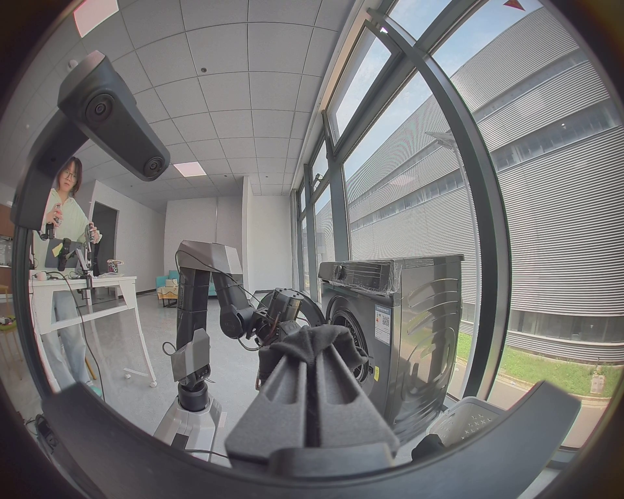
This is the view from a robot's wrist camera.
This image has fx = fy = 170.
Query: Nearer to camera: point <368, 327>, or point <316, 96>?
Result: Point <368, 327>.
Query: Point <279, 281> — depth?
Result: Roughly 5.191m.
Query: Does the gap between the lens and point <425, 276> exceed 0.2m? Return a boolean.
Result: True
Query: How far is point <316, 96> from point <393, 281>?
Result: Roughly 2.711m.
